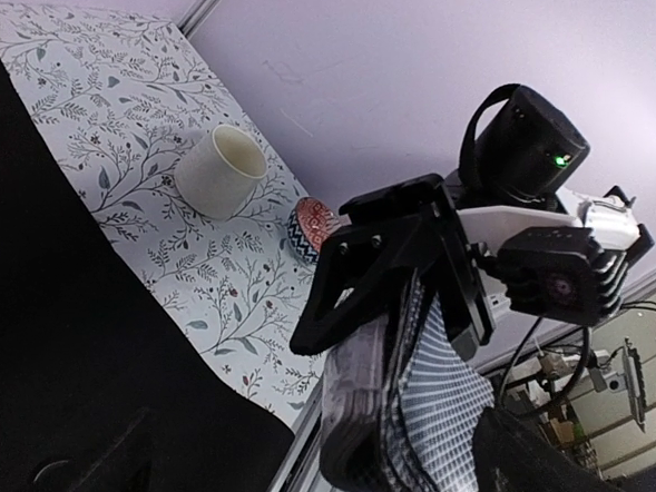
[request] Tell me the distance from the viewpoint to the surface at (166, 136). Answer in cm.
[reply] Close to 48.6 cm.
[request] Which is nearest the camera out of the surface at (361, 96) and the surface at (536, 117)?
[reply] It's the surface at (536, 117).
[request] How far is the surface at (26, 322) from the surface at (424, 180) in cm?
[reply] Around 30.7 cm, point to point.
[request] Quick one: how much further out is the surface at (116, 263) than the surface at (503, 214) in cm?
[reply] Depth difference is 16.3 cm.
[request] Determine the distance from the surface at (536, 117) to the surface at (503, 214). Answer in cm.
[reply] They're about 6.8 cm apart.
